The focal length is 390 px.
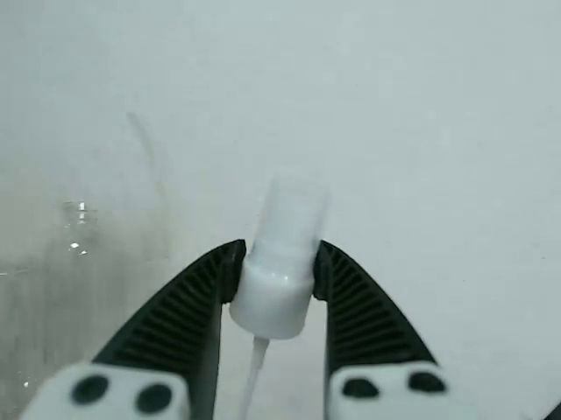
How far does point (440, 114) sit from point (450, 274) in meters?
0.116

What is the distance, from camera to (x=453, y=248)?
28.5 centimetres

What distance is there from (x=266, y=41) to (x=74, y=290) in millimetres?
228

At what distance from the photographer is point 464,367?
0.284 metres

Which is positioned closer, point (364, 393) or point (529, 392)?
point (364, 393)

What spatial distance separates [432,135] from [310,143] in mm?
88

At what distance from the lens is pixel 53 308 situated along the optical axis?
28.4 cm

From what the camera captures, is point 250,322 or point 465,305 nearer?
point 250,322

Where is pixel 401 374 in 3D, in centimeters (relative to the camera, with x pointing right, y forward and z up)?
(2.2, 7.9, -3.3)

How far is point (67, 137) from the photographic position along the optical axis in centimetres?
29.6

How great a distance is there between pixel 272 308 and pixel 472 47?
262 mm

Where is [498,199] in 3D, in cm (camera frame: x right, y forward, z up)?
(15.0, 28.5, 0.8)

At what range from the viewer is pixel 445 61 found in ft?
0.940

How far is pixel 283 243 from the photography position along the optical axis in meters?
0.127

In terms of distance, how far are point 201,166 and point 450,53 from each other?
0.198 meters

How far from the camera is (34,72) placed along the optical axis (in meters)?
0.298

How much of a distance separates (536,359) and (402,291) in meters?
0.107

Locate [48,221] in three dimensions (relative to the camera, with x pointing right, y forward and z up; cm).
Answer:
(-17.5, 28.8, -0.8)

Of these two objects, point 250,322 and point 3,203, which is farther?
point 3,203

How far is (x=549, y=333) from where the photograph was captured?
0.283 metres

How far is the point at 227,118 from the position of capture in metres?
0.288

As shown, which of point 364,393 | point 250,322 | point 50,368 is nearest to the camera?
point 364,393

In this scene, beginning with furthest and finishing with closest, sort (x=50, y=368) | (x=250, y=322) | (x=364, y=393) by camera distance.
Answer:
(x=50, y=368), (x=250, y=322), (x=364, y=393)
